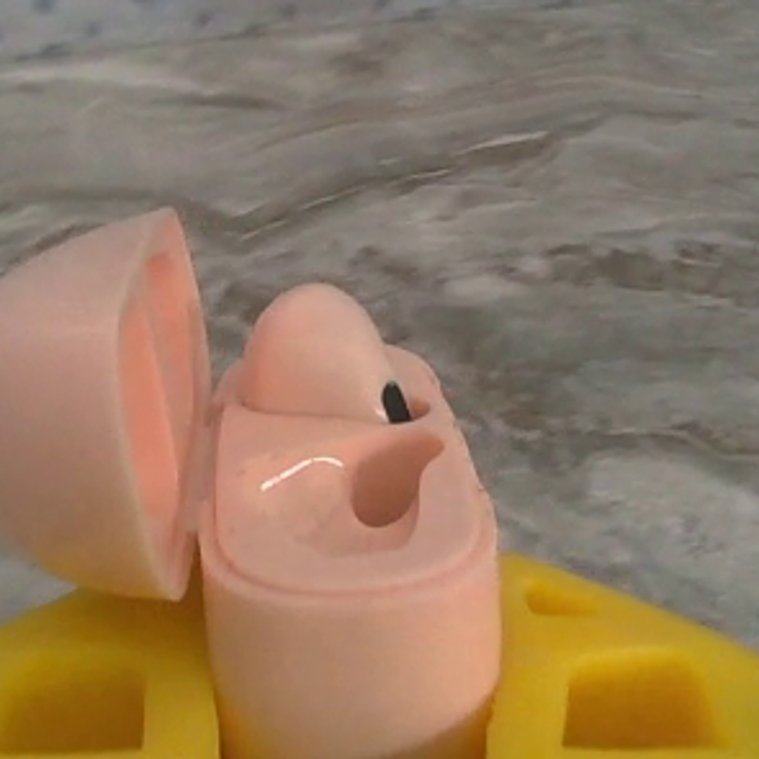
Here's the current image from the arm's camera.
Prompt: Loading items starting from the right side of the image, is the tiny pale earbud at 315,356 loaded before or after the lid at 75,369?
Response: before

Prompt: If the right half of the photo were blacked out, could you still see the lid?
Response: yes

